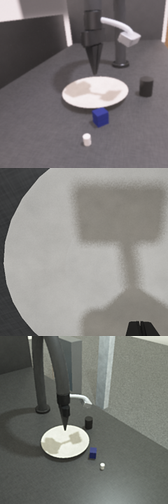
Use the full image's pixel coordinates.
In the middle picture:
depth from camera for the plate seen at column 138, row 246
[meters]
Around 0.196 meters.

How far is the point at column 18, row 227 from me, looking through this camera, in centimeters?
It's 17.7 centimeters away.

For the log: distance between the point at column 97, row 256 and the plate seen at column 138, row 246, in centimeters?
Looks like 3.9 centimeters.

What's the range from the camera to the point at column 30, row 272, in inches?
Estimated at 7.9 inches.

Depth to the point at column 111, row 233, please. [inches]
It's about 7.6 inches away.

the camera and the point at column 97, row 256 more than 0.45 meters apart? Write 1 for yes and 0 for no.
0

